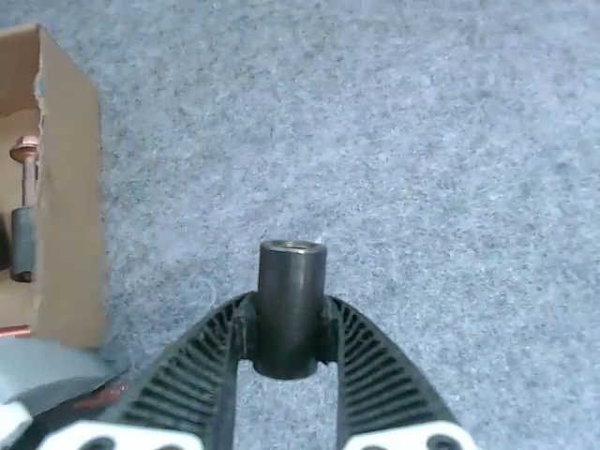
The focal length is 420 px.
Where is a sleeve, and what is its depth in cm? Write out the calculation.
Pixel: (291, 281)
Edge pixels: (256, 308), (320, 312)
Size in pixels = √((320 - 256)² + (312 - 308)²) = 64 px
Physical size ≈ 1.7 cm
Distance from the camera = focal length × physical size / size in pixels = 420 × 1.7 / 64 = 11.2 cm
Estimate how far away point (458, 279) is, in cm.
19.3
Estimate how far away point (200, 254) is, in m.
0.208
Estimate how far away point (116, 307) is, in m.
0.203
